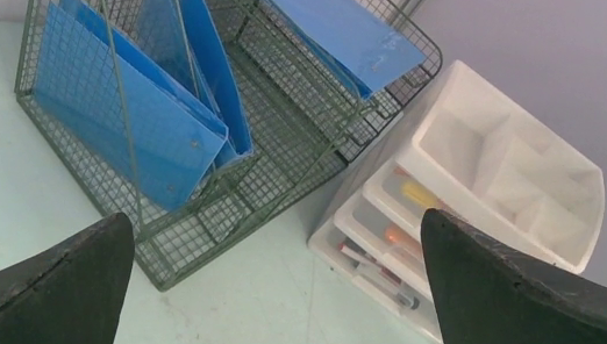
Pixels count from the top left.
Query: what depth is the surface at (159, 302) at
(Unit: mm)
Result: about 531 millimeters
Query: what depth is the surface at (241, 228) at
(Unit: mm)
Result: about 633 millimeters
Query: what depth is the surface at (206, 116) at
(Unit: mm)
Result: about 497 millimeters
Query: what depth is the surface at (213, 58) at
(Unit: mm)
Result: about 513 millimeters
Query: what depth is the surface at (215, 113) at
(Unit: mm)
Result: about 504 millimeters
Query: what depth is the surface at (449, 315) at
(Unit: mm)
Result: about 126 millimeters
